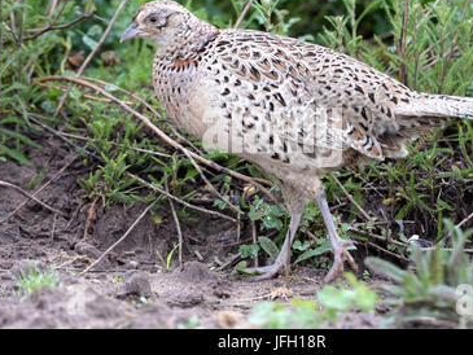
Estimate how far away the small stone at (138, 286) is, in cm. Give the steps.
Opposite edges: (124, 285), (151, 285)
True size ≈ 14.9 cm
Apparent size = 151 - 124 = 27 px
Focal length ≈ 760 px
Distance from the camera = focal length * true size / apparent size = 760 * 14.9 / 27 = 419.4 cm
